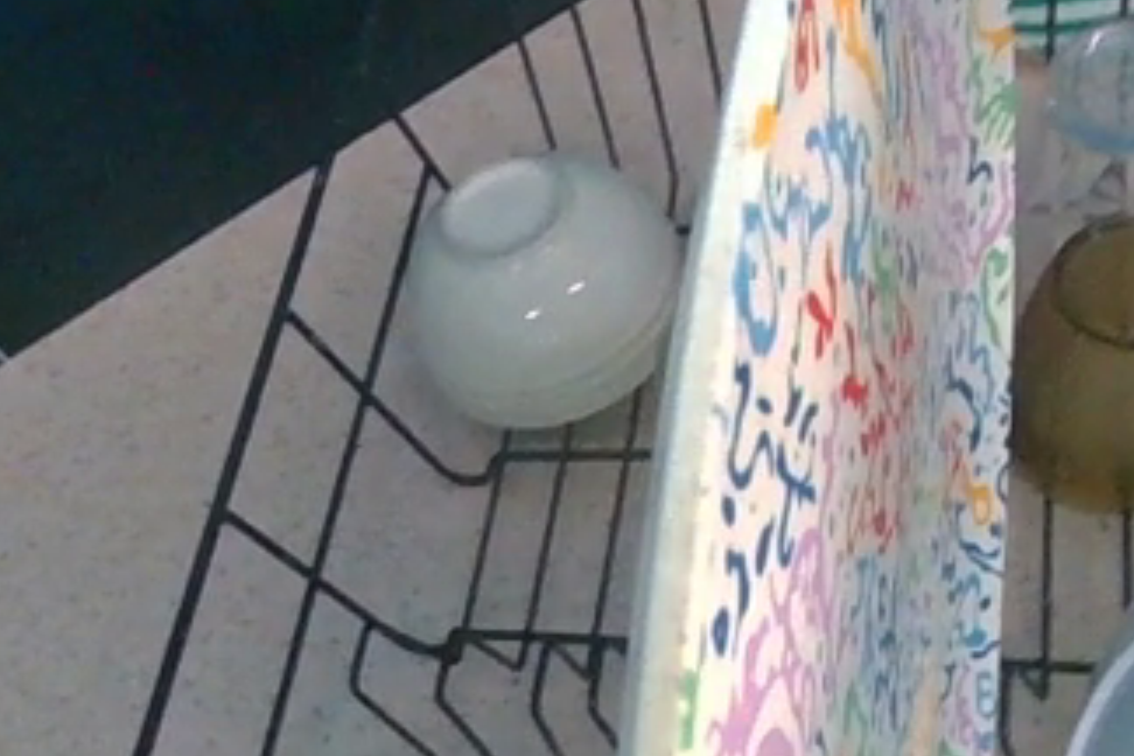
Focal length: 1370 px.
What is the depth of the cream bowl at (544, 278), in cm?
51.1
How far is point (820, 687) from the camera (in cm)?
14.5
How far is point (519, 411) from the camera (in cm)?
51.7
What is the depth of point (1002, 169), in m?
0.218
